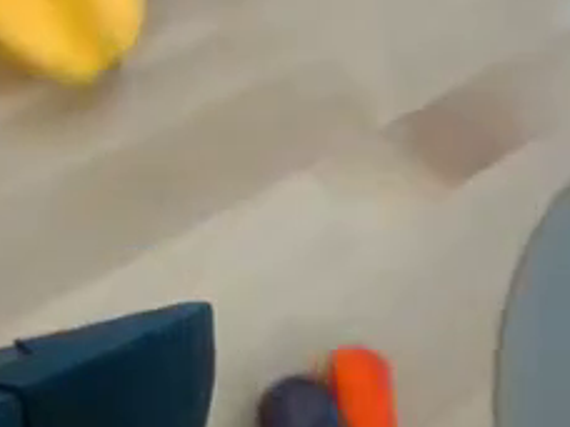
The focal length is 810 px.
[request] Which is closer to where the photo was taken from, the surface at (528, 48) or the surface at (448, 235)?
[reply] the surface at (448, 235)
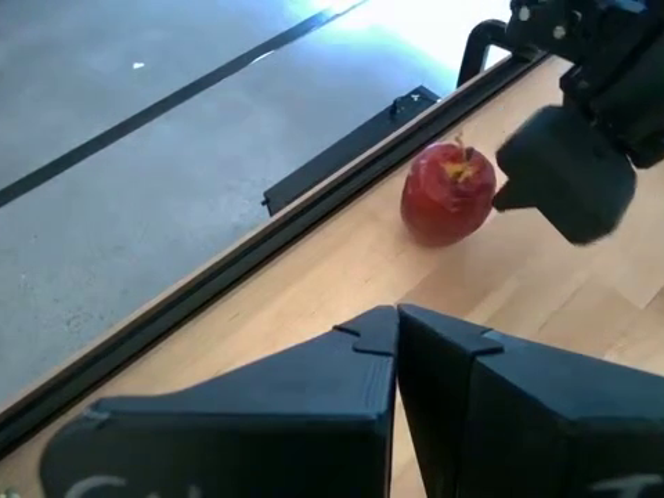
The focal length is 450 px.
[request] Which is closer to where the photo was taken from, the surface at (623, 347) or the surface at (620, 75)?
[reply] the surface at (620, 75)
